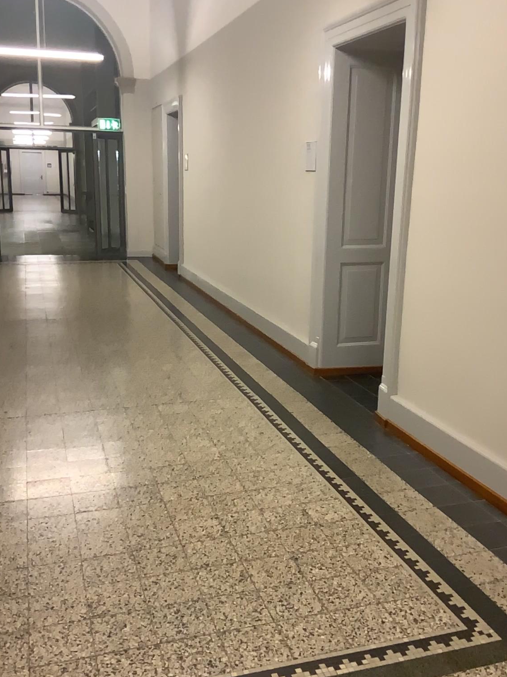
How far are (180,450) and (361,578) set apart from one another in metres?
1.48

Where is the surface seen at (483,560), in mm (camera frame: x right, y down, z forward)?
(917, 888, 2852)

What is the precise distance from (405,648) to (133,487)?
160 cm

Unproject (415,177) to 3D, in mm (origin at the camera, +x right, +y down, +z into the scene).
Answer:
(889, -881, 3882)

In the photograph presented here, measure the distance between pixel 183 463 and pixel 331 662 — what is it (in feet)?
5.45

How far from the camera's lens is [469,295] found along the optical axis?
139 inches

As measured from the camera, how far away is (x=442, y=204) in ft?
12.3

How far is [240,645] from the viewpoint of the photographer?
2.35 m

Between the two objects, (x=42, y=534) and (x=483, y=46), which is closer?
(x=42, y=534)

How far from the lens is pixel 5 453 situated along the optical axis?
389 cm

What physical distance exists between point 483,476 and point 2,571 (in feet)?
7.28

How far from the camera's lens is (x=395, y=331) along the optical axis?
13.9 ft

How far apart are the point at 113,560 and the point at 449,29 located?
296cm

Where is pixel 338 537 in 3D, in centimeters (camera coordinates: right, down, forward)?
(36, 84, 304)

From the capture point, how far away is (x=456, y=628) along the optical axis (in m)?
2.43

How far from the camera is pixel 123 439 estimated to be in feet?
13.3

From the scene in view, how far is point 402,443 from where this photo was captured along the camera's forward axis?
13.5 feet

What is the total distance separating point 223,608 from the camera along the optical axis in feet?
8.35

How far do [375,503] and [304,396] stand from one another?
5.45 ft
